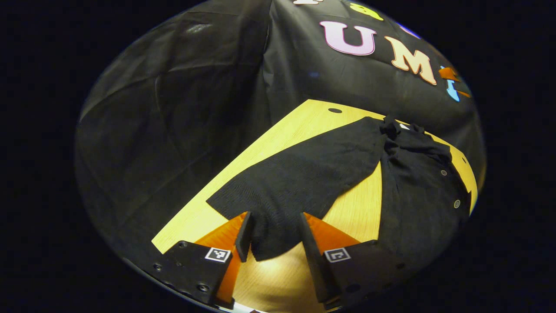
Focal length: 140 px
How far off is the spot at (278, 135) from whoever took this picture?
270 mm
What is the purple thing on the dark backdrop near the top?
A letter U
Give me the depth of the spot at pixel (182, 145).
329 mm
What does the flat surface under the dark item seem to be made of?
It seems to be made of light-coloured wood.
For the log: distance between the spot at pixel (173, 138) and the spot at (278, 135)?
289 mm
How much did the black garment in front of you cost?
Can't tell from the photo
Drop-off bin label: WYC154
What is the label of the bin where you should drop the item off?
WYC154
